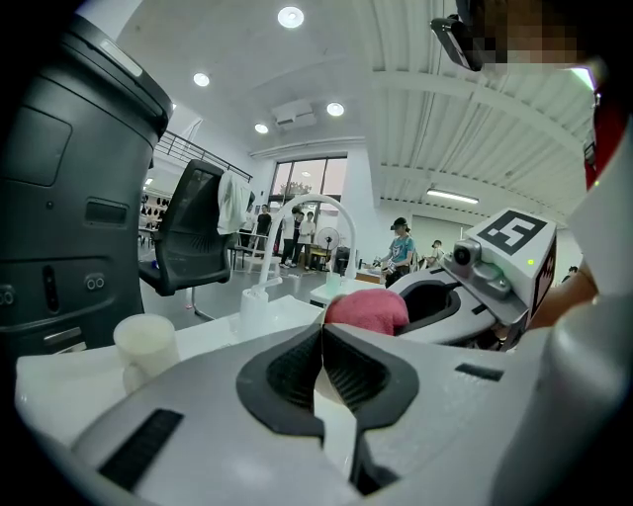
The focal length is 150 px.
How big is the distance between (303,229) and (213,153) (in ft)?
14.190

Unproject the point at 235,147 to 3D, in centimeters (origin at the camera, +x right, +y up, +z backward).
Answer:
(-320.1, 403.4, -470.0)

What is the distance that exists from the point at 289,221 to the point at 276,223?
3.832 metres

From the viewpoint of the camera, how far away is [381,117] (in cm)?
153.7

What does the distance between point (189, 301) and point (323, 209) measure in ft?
15.071

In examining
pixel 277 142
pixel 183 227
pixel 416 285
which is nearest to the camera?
pixel 416 285

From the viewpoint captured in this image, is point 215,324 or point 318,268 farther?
point 318,268

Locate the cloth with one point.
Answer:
(366, 311)

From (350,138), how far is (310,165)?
5.937ft

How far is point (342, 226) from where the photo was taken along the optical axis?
4.464m

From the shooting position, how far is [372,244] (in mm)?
4326

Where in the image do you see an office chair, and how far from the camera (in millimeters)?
(193, 232), 608 millimeters

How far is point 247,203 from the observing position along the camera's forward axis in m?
0.711

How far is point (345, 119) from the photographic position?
3.783 m

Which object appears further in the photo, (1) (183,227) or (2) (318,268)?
(2) (318,268)

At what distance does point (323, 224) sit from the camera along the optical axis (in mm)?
5003

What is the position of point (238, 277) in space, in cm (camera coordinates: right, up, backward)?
(-131.6, -43.2, -229.3)

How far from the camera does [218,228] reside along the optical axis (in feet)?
2.031

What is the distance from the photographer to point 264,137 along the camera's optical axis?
16.066ft
